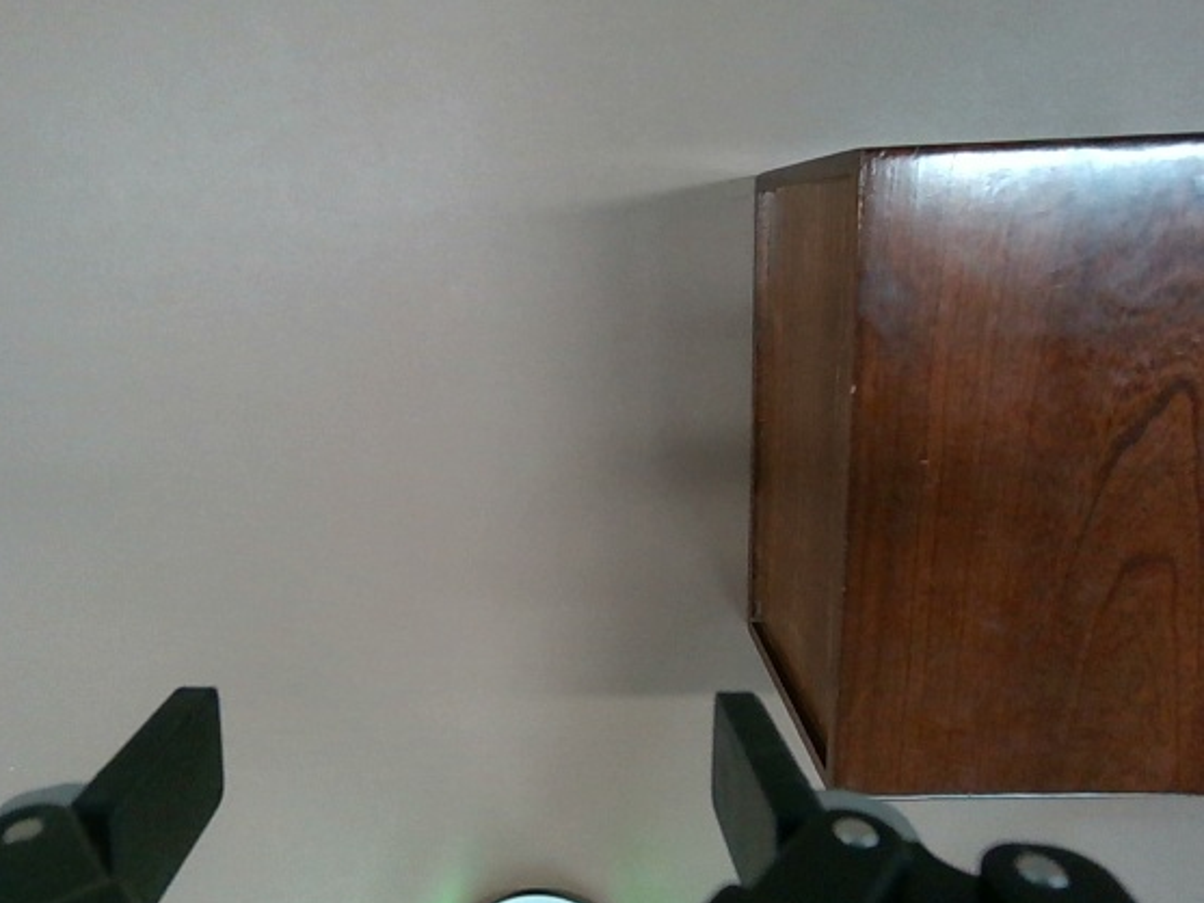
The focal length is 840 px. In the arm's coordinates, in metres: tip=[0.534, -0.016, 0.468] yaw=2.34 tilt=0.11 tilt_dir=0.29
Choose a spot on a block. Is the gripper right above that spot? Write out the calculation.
Block: at (975, 573)
Spot straight below the gripper: (536, 386)
Gap right in the picture ~ 0.230 m
Gap up in the picture ~ -0.069 m
Picture right, in the arm's axes = (cos(yaw), sin(yaw)) = (cos(2.34), sin(2.34)) = (-0.696, 0.718)
Picture up, in the arm's axes = (-sin(yaw), cos(yaw)) = (-0.718, -0.696)
Move = gap right * picture right + gap up * picture up = 0.230 * (-0.696, 0.718) + (-0.069) * (-0.718, -0.696) = (-0.111, 0.213) m
Target = tip + move = (0.534, -0.016) + (-0.111, 0.213) = (0.423, 0.197) m
Length of the move = sqrt((-0.111)**2 + 0.213**2) = 0.240 m
Lined up (within 0.02 m)? 0.240 >= 0.02, so no
